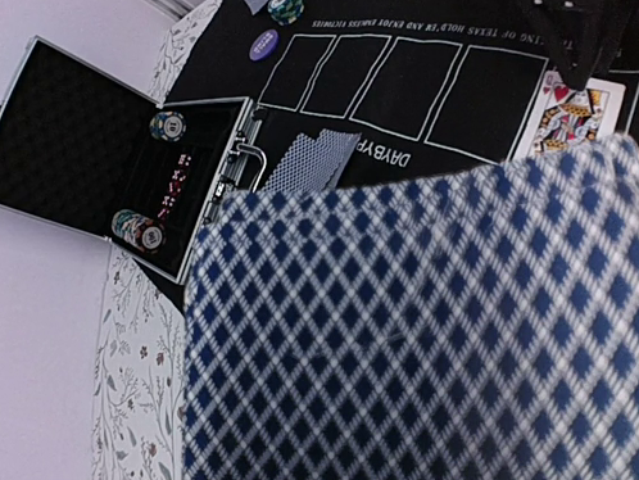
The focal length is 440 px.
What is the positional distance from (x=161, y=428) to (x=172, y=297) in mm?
148

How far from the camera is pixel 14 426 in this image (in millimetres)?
443

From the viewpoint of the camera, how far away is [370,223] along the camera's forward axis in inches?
2.39

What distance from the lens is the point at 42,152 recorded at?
45.5cm

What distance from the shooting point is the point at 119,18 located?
2.213ft

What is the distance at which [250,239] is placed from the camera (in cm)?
6.7

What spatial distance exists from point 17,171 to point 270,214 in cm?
51.4

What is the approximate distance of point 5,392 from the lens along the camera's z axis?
44.6 centimetres

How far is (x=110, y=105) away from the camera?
51.6 centimetres

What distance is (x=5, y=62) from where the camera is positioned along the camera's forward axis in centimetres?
50.0

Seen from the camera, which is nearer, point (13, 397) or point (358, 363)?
point (358, 363)

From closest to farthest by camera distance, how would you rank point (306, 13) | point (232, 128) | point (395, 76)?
point (395, 76) → point (232, 128) → point (306, 13)

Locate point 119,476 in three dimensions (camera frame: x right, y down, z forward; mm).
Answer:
(-256, 299, 462)

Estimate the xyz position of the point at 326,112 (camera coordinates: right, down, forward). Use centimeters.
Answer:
(0.6, -11.9, 39.7)

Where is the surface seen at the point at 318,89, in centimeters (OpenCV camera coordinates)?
(-0.1, -14.8, 41.4)

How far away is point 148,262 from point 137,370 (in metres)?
0.14

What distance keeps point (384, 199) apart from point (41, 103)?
534 mm

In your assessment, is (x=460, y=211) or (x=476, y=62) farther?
(x=476, y=62)

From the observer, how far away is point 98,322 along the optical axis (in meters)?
0.58

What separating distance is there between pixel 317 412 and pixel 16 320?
591 mm

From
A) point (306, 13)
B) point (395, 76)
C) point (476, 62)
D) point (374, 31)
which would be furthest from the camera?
point (306, 13)

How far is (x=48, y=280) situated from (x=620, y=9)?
0.68 metres

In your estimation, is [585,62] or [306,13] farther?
[306,13]
